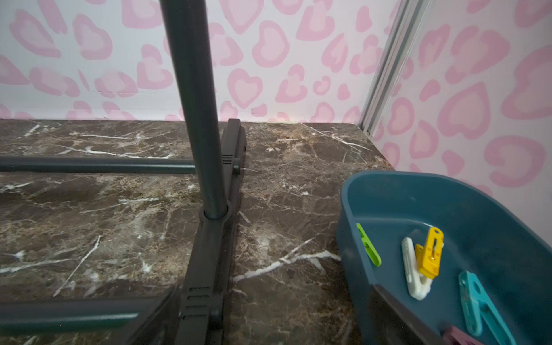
- Compute the distance from the fingertips to the blue bin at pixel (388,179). In centimetres, please.
- Roughly 18.2 cm.
- You're trying to reach the white clothespin at pixel (411,270). Move left or right?
- Right.
- What is the forward (approach-axis) distance from the jaw tips to the yellow clothespin at pixel (430,254) (centimetres)?
- Roughly 7.3 cm.
- Is the tool tip left of the yellow clothespin at pixel (430,254)? Reply YES or NO.
- YES.
